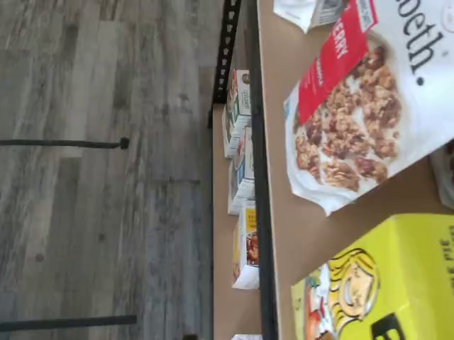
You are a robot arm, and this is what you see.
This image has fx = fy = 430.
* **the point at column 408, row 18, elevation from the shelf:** 15.2 cm
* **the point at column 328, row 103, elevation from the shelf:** 8.4 cm
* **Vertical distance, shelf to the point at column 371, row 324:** 11.9 cm
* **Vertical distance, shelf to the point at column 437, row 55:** 16.0 cm
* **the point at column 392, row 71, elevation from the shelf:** 13.6 cm
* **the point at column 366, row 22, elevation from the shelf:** 12.9 cm
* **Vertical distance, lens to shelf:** 31.6 cm
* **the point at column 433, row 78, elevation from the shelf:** 15.4 cm
